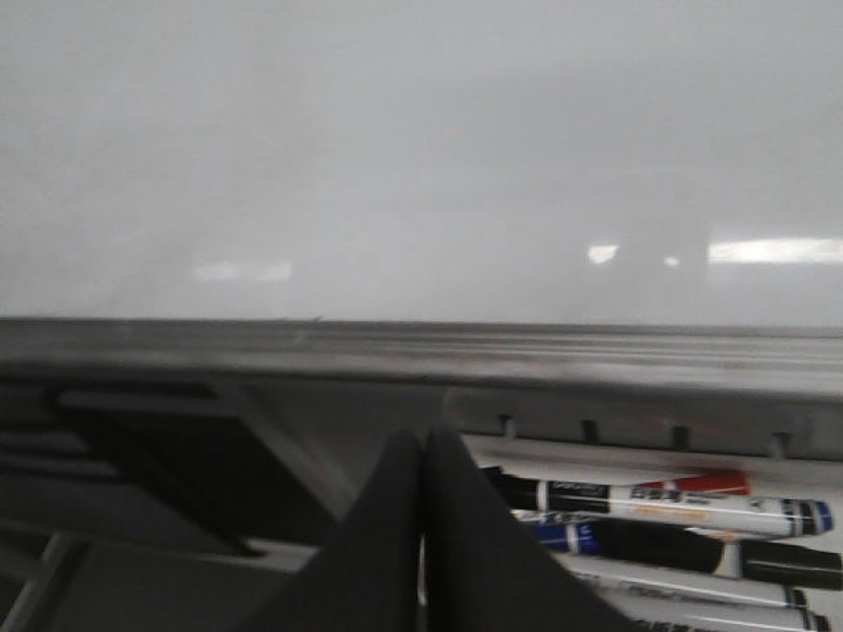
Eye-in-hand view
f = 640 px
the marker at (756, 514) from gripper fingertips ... 0.226 meters
